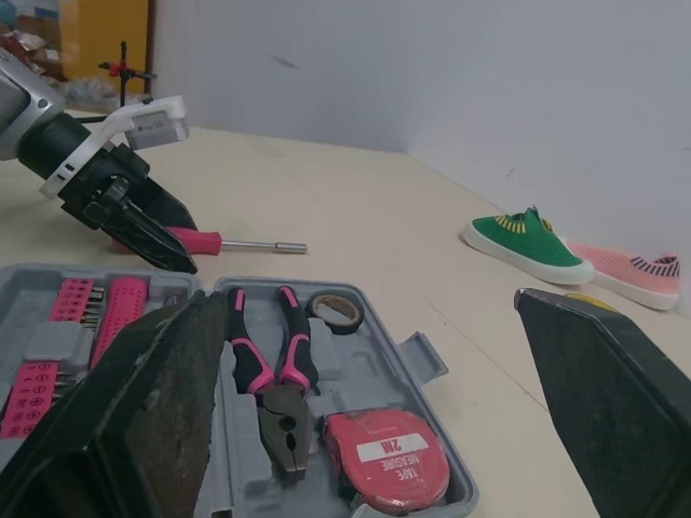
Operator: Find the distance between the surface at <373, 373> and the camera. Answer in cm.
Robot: 28.3 centimetres
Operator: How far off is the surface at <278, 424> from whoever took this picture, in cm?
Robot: 21.7 centimetres
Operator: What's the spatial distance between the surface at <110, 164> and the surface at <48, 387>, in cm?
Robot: 16.8 centimetres
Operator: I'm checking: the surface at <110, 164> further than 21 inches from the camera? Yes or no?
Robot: No
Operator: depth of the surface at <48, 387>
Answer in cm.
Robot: 20.6 centimetres
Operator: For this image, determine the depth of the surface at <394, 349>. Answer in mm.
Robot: 301 millimetres
